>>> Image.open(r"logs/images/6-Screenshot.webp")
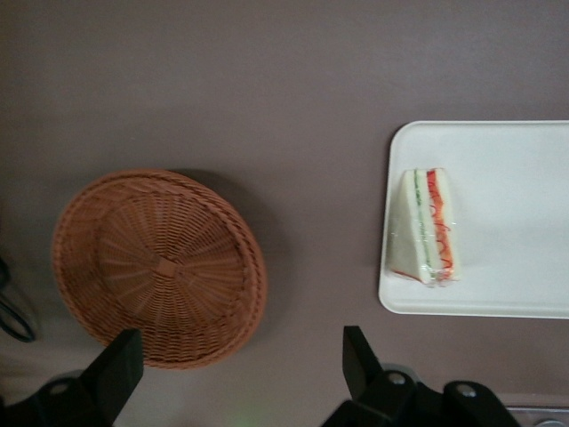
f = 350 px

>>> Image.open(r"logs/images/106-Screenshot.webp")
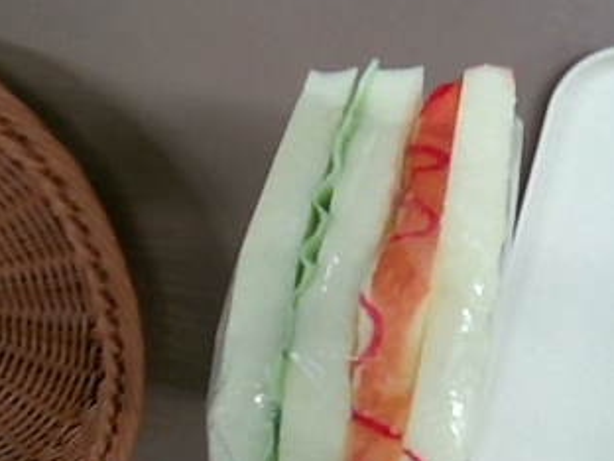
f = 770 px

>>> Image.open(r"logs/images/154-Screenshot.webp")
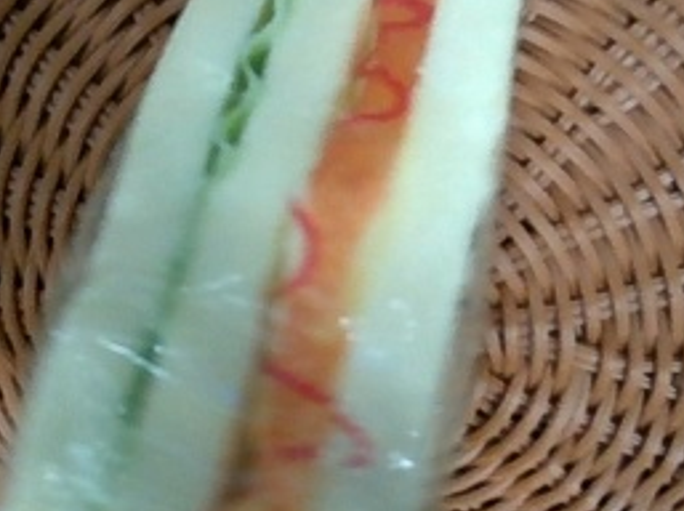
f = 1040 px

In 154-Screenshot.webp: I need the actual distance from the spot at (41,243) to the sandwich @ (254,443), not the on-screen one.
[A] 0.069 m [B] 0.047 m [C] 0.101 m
[C]
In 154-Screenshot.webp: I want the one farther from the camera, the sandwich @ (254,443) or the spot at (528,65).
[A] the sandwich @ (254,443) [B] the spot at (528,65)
[B]
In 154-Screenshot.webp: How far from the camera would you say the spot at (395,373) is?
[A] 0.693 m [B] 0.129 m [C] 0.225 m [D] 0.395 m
[B]
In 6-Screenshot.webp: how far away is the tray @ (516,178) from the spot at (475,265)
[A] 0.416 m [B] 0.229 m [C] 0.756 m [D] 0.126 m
[D]
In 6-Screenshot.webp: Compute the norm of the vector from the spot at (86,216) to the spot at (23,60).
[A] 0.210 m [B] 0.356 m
[A]
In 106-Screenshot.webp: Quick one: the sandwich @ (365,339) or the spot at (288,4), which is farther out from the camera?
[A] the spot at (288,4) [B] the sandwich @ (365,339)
[A]
